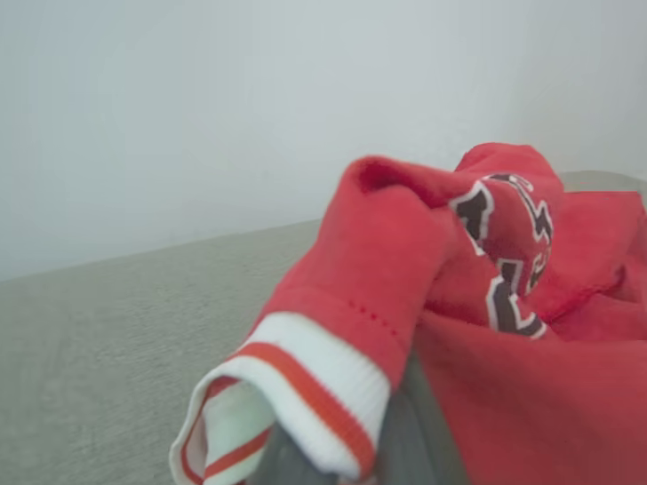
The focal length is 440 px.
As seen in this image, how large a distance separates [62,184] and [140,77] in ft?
0.469

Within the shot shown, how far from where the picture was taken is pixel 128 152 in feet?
1.647

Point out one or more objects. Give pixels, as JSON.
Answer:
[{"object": "hem", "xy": [307, 395]}]

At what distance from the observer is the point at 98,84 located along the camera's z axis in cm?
46.5

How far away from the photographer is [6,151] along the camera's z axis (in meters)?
0.457

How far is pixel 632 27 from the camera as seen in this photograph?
2.344 ft

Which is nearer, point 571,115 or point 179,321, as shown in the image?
point 179,321

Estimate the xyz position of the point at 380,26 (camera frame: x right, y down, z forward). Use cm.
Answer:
(7.3, -26.8, 55.5)

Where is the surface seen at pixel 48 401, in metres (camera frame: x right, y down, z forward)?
(-0.145, 0.084, 0.227)

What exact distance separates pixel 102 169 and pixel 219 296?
27.8 cm

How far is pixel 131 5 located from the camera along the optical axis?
1.478 ft

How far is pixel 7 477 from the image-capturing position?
188 mm

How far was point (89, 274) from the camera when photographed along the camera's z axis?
0.347 m

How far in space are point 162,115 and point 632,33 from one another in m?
0.770

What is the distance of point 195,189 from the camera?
548 mm

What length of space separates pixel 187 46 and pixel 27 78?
0.156 metres

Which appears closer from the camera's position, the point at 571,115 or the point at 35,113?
the point at 35,113

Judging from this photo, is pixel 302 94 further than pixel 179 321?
Yes
